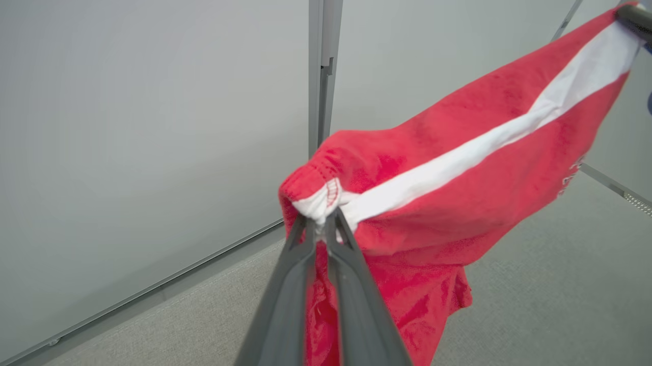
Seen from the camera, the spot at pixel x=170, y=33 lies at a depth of 297 mm.
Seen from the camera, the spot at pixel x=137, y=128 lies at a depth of 347 mm.
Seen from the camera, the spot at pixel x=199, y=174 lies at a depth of 459 mm.
